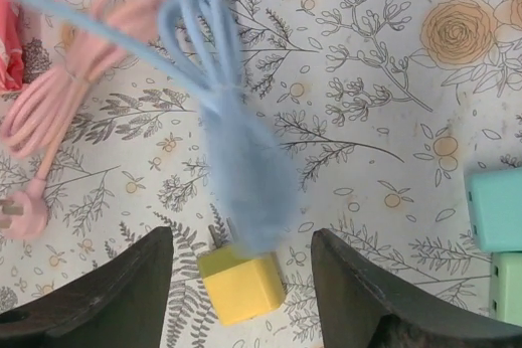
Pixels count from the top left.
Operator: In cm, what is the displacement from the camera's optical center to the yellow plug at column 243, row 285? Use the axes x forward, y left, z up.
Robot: (25.4, 0.0, -5.9)
